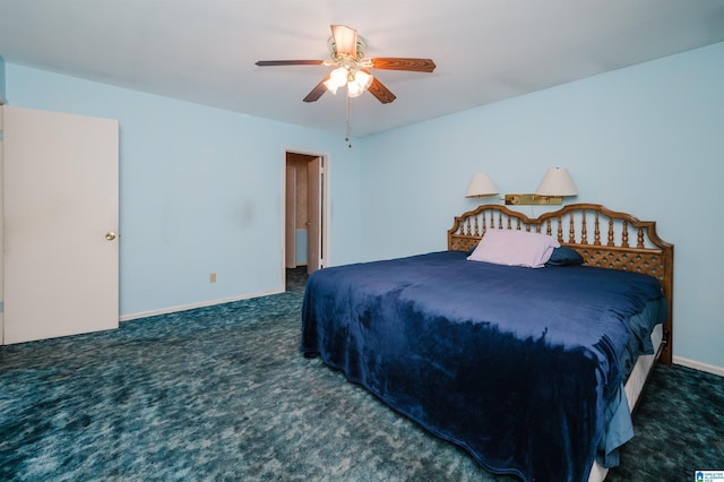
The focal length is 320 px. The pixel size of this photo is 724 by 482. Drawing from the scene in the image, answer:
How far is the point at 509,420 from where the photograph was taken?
133 centimetres

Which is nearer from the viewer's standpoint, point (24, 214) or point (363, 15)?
point (363, 15)

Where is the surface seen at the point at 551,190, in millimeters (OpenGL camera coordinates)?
(1686, 448, -2891)

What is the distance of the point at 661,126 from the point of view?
2.57m

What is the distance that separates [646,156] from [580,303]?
1.91m

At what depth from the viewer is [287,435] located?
1.65 m

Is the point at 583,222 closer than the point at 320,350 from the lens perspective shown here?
No

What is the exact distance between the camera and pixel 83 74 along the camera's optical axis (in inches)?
119

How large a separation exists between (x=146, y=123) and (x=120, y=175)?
626mm

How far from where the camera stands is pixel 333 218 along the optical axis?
5.20 meters

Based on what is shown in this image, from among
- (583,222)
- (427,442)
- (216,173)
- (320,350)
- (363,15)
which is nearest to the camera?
(427,442)

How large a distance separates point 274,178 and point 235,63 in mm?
1826

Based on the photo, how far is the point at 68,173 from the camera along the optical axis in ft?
9.67

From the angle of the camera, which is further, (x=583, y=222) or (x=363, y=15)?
(x=583, y=222)

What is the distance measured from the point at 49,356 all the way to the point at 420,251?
390 cm

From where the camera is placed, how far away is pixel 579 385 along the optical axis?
1141 mm

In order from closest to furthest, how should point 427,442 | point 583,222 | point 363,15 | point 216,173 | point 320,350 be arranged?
point 427,442
point 363,15
point 320,350
point 583,222
point 216,173

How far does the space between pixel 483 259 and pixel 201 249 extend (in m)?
3.20

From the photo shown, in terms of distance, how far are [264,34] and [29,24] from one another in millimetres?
1593

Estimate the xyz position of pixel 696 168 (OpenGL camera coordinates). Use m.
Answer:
(2.50, 0.55, -2.43)

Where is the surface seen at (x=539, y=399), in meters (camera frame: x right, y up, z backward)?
(0.67, -0.60, -1.23)

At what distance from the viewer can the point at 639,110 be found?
2674mm

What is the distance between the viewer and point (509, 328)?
1374 mm
